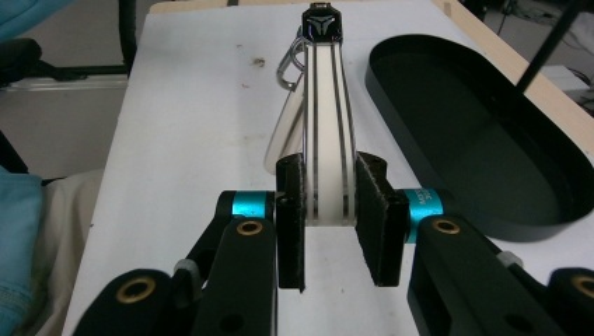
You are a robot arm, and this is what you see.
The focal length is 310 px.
Which one is farther, camera-wise: the white-and-silver key fob at [325, 132] or the spot at pixel [453, 105]?
Answer: The spot at pixel [453, 105]
Quick sanity check: the spot at pixel [72, 52] more than 300cm out from the camera? Write 1 for yes and 0 for no.
Answer: 0
How far from the camera would you say the spot at pixel [516, 27] is in centimetres?
Answer: 194.0cm
I'm checking: the spot at pixel [343, 142] further than 16cm from the camera? Write 1 for yes and 0 for no.
Answer: 0
the camera and the spot at pixel [35, 233] less than 20cm apart? Write 1 for yes and 0 for no.
Answer: 0
Does the spot at pixel [112, 87] appear closer to the camera than the spot at pixel [236, 42] in this picture? Write 1 for yes and 0 for no.
Answer: 0
